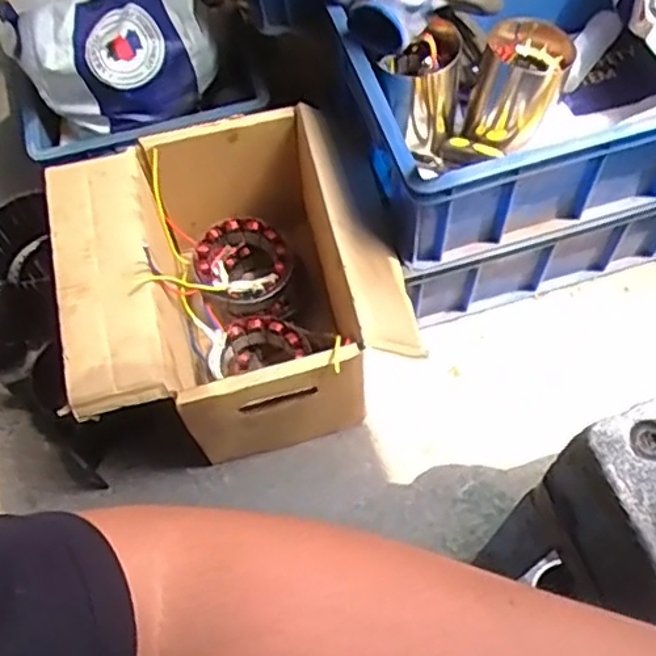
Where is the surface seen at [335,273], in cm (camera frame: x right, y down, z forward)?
(0.7, -5.4, 73.8)

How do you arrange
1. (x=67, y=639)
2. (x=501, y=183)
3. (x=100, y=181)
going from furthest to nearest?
(x=100, y=181) → (x=501, y=183) → (x=67, y=639)

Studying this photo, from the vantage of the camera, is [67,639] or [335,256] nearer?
[67,639]

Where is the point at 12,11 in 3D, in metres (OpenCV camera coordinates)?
(-0.321, -0.322, 0.753)

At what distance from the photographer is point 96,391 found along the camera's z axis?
0.668 meters

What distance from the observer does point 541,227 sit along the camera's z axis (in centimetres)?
79.1

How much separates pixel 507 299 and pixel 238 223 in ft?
1.123

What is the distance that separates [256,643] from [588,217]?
2.230ft

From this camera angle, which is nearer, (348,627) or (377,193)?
(348,627)

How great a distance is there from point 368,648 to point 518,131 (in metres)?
0.671

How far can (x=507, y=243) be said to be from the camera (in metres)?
0.792

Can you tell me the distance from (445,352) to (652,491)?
1.742ft

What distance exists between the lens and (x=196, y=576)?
241 mm

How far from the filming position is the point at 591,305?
0.921 metres

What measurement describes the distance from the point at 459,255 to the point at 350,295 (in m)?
0.138

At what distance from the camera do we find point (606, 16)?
0.883 metres

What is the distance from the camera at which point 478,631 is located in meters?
0.246

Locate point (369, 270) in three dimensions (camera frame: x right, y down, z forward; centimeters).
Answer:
(4.0, -5.6, 72.4)

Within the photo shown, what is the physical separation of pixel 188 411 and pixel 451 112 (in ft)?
1.434

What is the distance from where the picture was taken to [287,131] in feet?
2.771

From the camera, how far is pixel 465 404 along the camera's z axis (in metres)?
0.900

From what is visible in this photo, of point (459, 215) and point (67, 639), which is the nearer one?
point (67, 639)

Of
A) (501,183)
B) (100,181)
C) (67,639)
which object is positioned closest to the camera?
(67,639)
